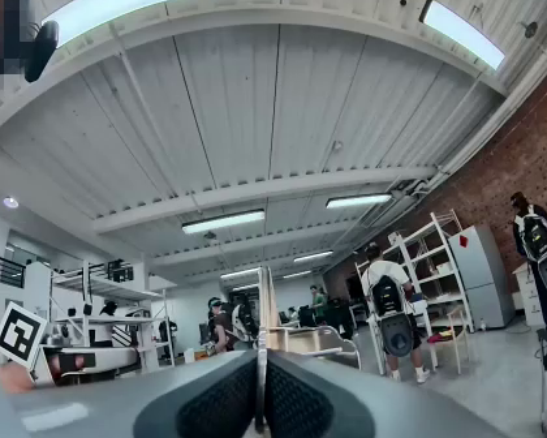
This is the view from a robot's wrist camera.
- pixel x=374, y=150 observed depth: 2.62 m
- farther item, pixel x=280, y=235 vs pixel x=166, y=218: Pixel x=280, y=235
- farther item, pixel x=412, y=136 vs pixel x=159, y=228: Pixel x=159, y=228
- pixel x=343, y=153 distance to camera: 2.56 m
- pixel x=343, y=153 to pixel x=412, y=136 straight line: 1.08 m
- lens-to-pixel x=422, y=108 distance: 2.02 m
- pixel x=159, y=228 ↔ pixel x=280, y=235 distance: 2.51 m
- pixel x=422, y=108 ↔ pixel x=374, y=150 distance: 0.84 m
